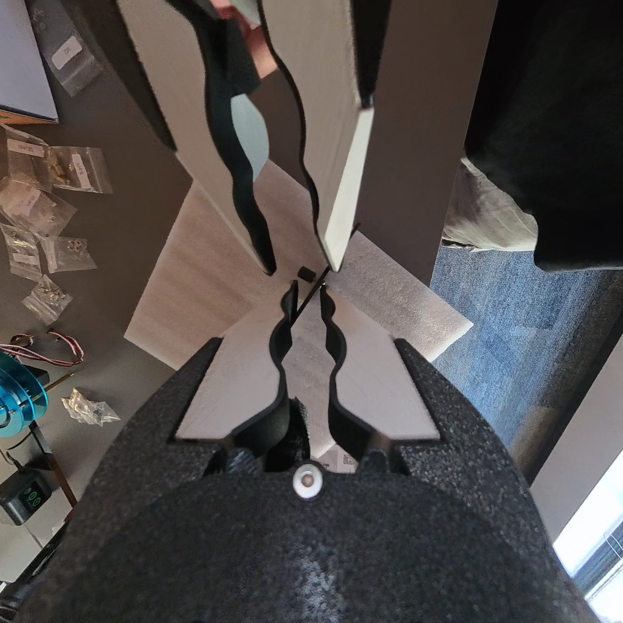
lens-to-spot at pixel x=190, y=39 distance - 7.9 cm
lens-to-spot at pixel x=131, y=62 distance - 8.8 cm
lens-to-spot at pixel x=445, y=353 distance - 148.3 cm
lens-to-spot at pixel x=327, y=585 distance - 3.9 cm
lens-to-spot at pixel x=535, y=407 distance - 155.0 cm
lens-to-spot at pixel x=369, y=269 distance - 26.4 cm
